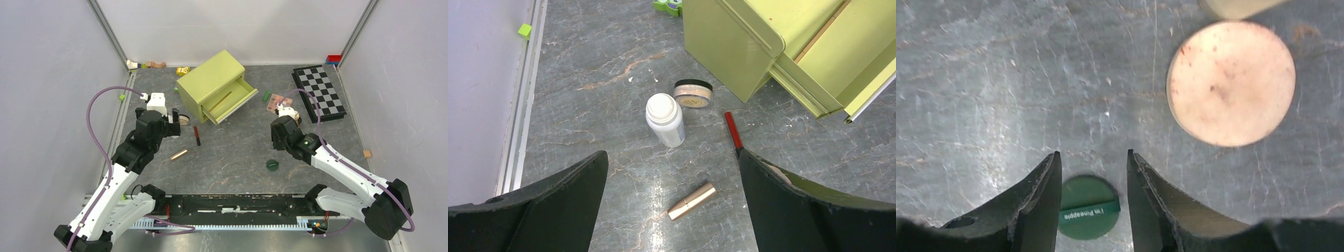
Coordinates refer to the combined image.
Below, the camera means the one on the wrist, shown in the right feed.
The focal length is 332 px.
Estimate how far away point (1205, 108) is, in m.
0.234
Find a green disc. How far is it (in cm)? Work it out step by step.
Position in the image: (1088, 208)
Edge pixels: (1087, 239), (1093, 175)
Size in the image = √((1093 - 1087)² + (239 - 175)²) = 64 px
Physical size ≈ 5.2 cm
Distance from the camera = focal length · physical size / size in the image = 332 · 5.2 / 64 = 27.0 cm
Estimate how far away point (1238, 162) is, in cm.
25.1
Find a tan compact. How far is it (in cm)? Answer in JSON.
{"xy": [1230, 84], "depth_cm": 23.1}
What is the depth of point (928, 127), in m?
0.257
